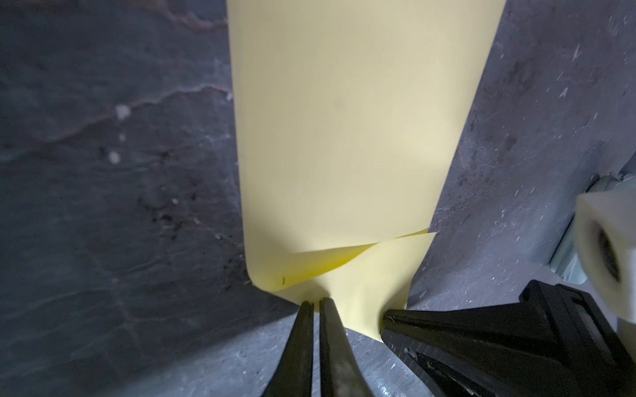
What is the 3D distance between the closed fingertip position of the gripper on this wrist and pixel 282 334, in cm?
1.9

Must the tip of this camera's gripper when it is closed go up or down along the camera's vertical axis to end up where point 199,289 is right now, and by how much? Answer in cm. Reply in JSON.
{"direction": "up", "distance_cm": 2.0}

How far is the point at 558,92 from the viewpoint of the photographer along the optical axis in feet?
0.502

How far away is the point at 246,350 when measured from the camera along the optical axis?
9.2 cm

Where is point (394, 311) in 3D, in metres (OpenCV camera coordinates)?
(0.047, 0.071, 0.135)

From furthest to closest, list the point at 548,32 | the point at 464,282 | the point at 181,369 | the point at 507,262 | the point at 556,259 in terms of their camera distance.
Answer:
the point at 556,259 → the point at 507,262 → the point at 464,282 → the point at 548,32 → the point at 181,369

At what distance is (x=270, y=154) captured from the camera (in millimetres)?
66

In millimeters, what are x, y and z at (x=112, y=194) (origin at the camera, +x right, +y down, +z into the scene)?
(-47, 1, 51)

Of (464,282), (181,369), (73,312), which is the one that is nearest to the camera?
(73,312)

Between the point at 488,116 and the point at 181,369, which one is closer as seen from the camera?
the point at 181,369

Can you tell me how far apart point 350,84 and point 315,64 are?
1.3 centimetres

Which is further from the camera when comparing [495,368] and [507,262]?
[507,262]

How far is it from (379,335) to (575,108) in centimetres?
23.0

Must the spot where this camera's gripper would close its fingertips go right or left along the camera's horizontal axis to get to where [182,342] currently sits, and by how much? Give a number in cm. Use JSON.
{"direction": "left", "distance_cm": 4.5}

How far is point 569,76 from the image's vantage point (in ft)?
0.501

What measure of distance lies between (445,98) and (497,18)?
0.125ft

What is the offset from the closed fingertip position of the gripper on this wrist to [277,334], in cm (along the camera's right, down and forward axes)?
(-1.7, 0.9, 0.4)

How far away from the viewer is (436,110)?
0.303 feet

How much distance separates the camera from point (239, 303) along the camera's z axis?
8.1 cm

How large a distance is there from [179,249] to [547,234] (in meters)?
0.424

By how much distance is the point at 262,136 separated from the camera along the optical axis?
6.3cm

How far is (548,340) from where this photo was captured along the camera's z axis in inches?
4.02

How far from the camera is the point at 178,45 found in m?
0.048

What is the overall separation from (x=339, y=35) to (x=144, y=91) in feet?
0.163

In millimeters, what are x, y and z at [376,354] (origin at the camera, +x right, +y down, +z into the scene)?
(43, 111, 159)

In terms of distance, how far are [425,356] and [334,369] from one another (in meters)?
0.093

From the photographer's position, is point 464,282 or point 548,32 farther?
point 464,282
